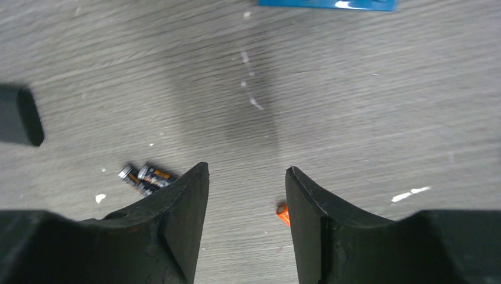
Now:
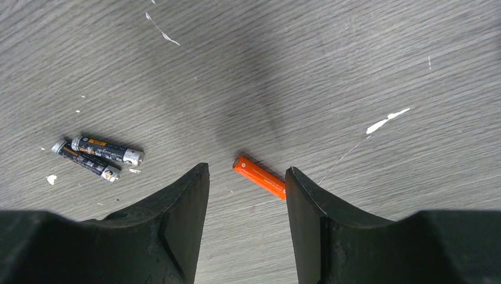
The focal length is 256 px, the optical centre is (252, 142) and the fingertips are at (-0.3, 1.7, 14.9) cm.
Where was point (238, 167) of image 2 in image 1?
[282, 214]
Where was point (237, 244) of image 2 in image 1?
[255, 279]
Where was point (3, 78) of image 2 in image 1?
[95, 107]
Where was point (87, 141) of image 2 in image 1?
[153, 172]
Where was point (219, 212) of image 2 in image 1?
[248, 248]
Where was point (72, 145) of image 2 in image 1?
[139, 174]
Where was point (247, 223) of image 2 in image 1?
[270, 262]
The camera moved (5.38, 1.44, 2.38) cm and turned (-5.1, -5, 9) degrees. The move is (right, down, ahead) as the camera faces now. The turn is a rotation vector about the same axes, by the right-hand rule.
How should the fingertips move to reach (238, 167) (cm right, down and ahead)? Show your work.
Match in image 1: (282, 214)
Lens distortion: small
Corrected for the turn = (282, 214) rotated by (5.1, 5, -9) degrees = (313, 184)
Parallax in x = 313 − 238 = 75 px
Pixels from centre = 313 − 252 = 61 px
Depth = (focal length × move right − pixels from centre × move ahead) ÷ parallax = (256 × 5.38 − 61 × 2.38) ÷ 75 = (1377.28 − 145.18) ÷ 75 = 1232.1 ÷ 75 = 16.4 cm
Right of the camera = (x − centre x) × depth ÷ focal length = (238 − 252) × 16.4 ÷ 256 = -0.9 cm
Down from the camera = (y − centre y) × depth ÷ focal length = (167 − 142) × 16.4 ÷ 256 = 1.6 cm
Offset = (right, down, depth) − fingertips = (-0.9, 1.6, 16.4) − (-0.3, 1.7, 14.9) = (-0.6, -0.1, 1.5) cm
Between the fingers? maybe
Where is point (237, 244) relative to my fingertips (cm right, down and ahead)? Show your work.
Match in image 1: (255, 279)
Lens distortion: small
Corrected for the turn = (255, 279) rotated by (5.1, 5, -9) degrees = (296, 248)
Parallax in x = 296 − 237 = 59 px
Pixels from centre = 296 − 252 = 44 px
Depth = (focal length × move right − pixels from centre × move ahead) ÷ parallax = (256 × 5.38 − 44 × 2.38) ÷ 59 = (1377.28 − 104.72) ÷ 59 = 1272.56 ÷ 59 = 21.6 cm
Right of the camera = (x − centre x) × depth ÷ focal length = (237 − 252) × 21.6 ÷ 256 = -1.3 cm
Down from the camera = (y − centre y) × depth ÷ focal length = (244 − 142) × 21.6 ÷ 256 = 8.6 cm
Offset = (right, down, depth) − fingertips = (-1.3, 8.6, 21.6) − (-0.3, 1.7, 14.9) = (-1.0, 6.9, 6.7) cm
Between the fingers? no
